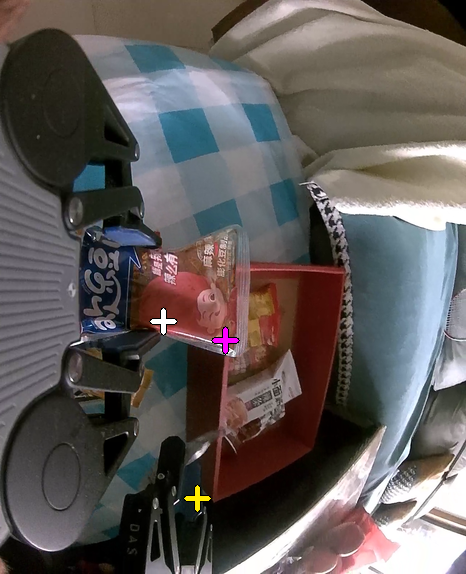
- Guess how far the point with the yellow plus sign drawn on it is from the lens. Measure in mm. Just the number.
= 172
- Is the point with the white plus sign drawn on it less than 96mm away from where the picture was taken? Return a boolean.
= False
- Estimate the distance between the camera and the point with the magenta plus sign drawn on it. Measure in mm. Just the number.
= 161
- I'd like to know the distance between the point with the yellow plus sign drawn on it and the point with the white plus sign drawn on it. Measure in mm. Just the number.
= 161
